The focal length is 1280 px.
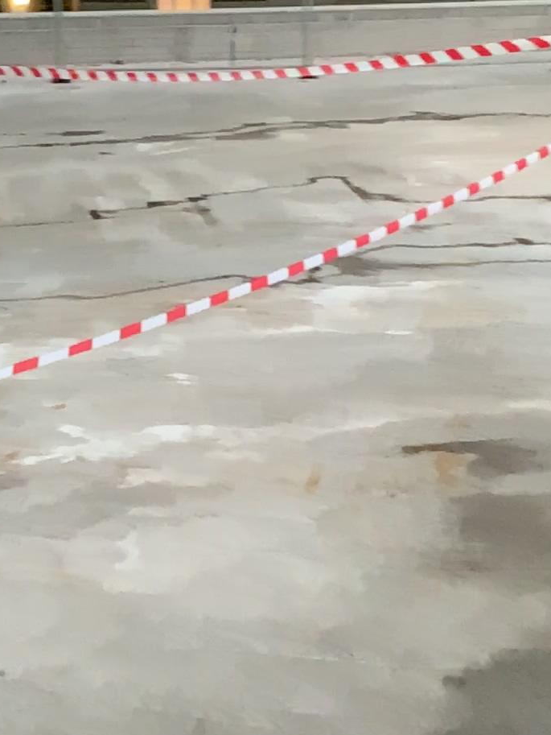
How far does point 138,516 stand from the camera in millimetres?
3783

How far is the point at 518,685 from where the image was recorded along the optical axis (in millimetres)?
2837

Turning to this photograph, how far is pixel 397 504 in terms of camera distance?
3.81 metres

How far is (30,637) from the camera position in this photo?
3.11 meters

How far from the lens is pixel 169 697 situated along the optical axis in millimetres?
2840

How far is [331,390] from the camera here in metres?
4.85

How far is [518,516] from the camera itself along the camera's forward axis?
12.1 ft

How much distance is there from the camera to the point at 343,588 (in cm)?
331

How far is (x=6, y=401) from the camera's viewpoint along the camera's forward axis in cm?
482
